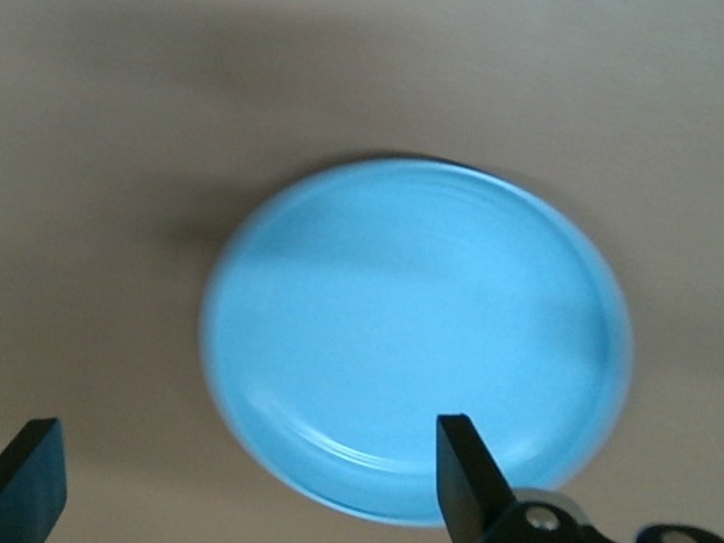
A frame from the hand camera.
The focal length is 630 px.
> Fingertips to the blue plate @ 396,293, what's the distance, in millimetres? Roughly is fine. Answer in a sentence.
Measured from the fingertips, the blue plate @ 396,293 is 162 millimetres away.
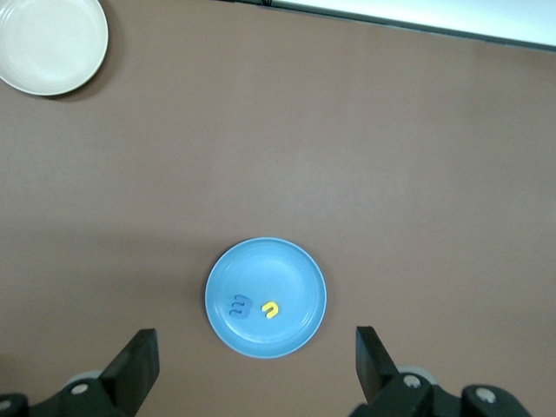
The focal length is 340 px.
> Fingertips to the blue plate @ 265,295, what's the distance, in millimetres? Roughly is fine. Answer in a sentence.
Measured from the fingertips, the blue plate @ 265,295 is 407 millimetres away.
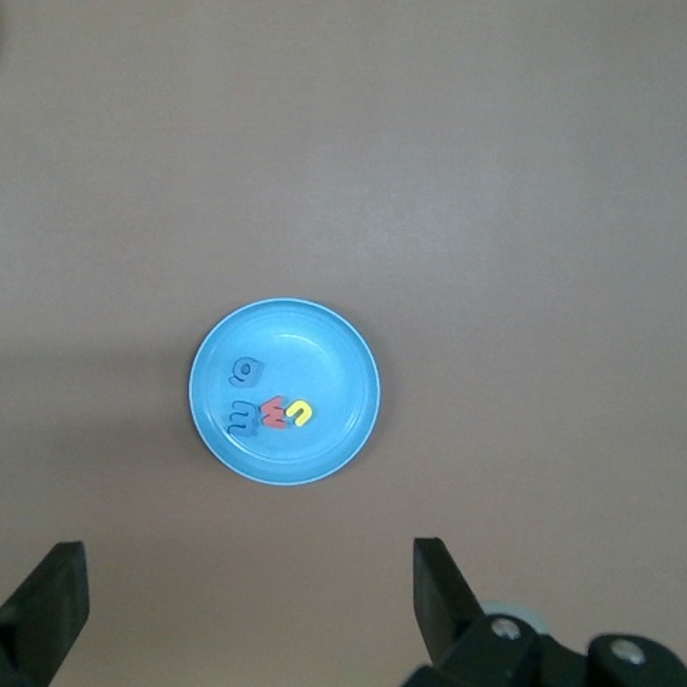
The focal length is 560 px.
> Fingertips to the blue plate @ 282,379, what's the distance, in millimetres? Roughly is fine. Answer in a sentence.
Measured from the fingertips, the blue plate @ 282,379 is 425 millimetres away.
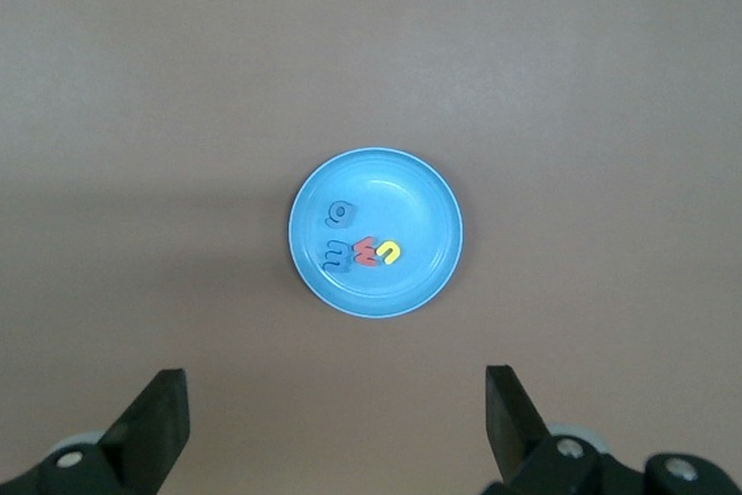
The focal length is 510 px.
> Fingertips to the blue plate @ 375,217, what's the distance, in millimetres? Roughly is fine. Answer in a sentence.
Measured from the fingertips, the blue plate @ 375,217 is 425 millimetres away.
